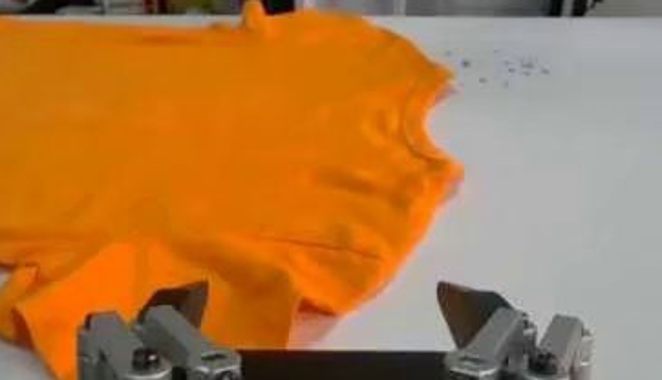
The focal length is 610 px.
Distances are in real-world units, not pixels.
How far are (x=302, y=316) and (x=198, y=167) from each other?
0.528 feet

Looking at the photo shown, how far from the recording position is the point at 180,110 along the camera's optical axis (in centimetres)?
49.1

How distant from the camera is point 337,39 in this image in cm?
63.1

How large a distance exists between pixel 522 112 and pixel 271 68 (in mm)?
230

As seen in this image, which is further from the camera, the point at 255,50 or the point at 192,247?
the point at 255,50

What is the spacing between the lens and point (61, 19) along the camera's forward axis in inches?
28.55

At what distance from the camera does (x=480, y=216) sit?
1.197ft

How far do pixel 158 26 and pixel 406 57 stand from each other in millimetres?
297

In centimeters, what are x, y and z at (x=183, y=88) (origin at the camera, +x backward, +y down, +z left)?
(-52.8, -9.0, 13.2)

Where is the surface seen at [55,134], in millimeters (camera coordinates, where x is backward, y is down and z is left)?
(-458, -43, 215)

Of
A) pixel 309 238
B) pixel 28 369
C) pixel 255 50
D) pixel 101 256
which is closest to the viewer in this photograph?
pixel 28 369

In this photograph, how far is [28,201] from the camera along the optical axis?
1.240 ft

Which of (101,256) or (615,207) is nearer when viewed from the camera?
(101,256)

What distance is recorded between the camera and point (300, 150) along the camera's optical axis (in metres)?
0.432

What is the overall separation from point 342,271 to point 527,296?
9.2 centimetres

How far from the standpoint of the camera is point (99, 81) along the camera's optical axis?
54.7cm

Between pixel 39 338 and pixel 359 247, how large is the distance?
16.5 centimetres

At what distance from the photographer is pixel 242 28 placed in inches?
25.98

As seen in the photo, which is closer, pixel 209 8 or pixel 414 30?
pixel 414 30

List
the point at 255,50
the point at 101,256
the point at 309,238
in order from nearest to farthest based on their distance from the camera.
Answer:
the point at 101,256, the point at 309,238, the point at 255,50

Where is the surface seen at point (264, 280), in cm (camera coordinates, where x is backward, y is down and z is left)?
(-29.7, 4.4, 3.3)

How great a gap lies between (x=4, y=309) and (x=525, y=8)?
188.8cm

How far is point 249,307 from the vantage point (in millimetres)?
291
